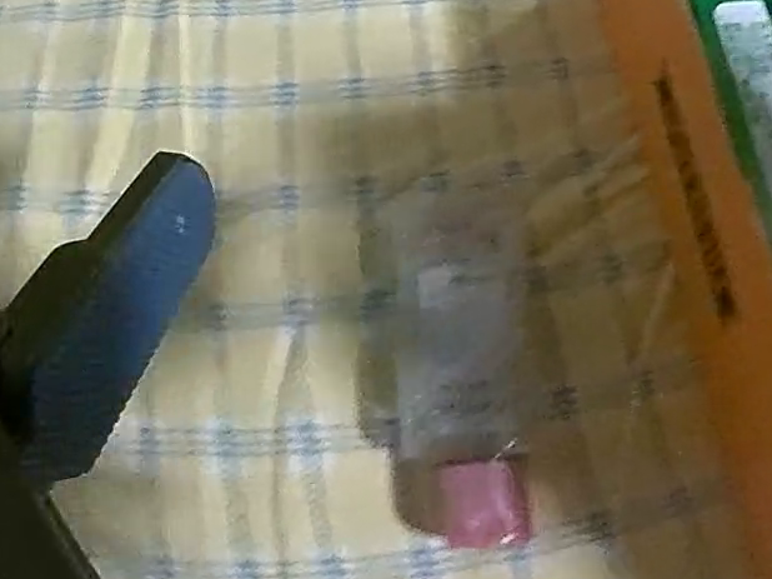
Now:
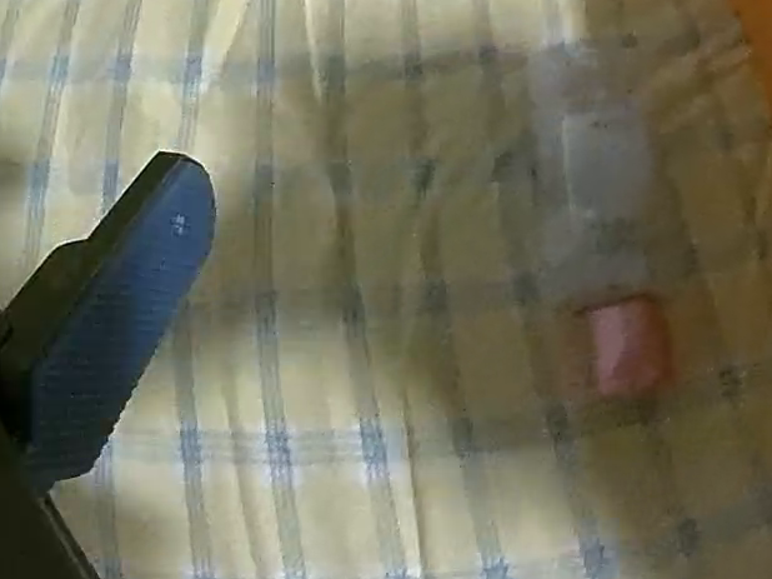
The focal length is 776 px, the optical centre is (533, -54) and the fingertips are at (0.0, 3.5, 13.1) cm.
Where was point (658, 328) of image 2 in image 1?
[517, 487]
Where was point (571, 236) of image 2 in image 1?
[429, 392]
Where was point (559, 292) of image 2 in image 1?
[418, 445]
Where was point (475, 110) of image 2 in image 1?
[349, 245]
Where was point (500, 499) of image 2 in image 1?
out of view
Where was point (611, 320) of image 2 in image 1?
[468, 477]
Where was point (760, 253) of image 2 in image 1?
[642, 392]
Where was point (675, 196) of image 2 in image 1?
[552, 334]
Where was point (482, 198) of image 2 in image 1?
[354, 336]
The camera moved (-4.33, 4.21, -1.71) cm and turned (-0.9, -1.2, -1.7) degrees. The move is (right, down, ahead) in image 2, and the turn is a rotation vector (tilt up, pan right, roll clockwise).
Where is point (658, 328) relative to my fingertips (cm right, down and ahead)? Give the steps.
Match in image 1: (517, 487)
Lens distortion: too large to triangulate
Depth by eye ~ 21.0 cm
Right of the camera ~ 3.8 cm
Down from the camera ~ 11.4 cm
Offset = (right, down, depth) - fingertips = (3.8, 11.4, 21.0) - (0.0, 3.5, 13.1) = (3.8, 7.9, 7.9) cm
If I closed now, would that point be between the fingertips? no
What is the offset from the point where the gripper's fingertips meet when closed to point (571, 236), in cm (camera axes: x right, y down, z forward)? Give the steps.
Match in image 1: (429, 392)
Lens distortion: too large to triangulate
Depth by eye ~ 22.4 cm
Right of the camera ~ 1.2 cm
Down from the camera ~ 8.8 cm
Offset = (right, down, depth) - fingertips = (1.2, 8.8, 22.4) - (0.0, 3.5, 13.1) = (1.2, 5.3, 9.3) cm
If I closed now, would that point be between the fingertips? no
